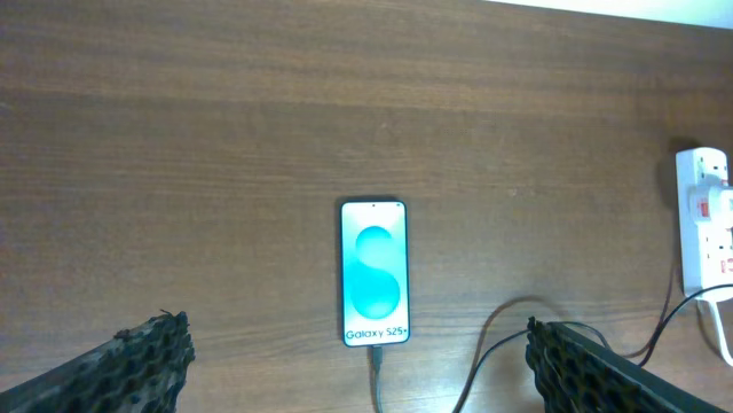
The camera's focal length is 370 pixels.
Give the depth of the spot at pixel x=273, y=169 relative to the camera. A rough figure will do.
The spot at pixel x=273, y=169 sits about 407 millimeters away.
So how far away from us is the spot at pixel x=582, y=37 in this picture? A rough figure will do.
Roughly 508 millimeters from the viewpoint.
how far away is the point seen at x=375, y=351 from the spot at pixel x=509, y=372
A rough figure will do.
Estimated: 171 millimeters.
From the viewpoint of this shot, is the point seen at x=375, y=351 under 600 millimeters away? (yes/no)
yes
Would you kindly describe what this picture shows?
A smartphone displaying "Galaxy S25+" lies on a brown wooden surface with a cable attached, with a white power strip at the right and two dark gripper fingers at the bottom.
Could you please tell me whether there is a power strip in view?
Yes, at the right edge.
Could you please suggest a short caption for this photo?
Phone plugged in on a wooden table
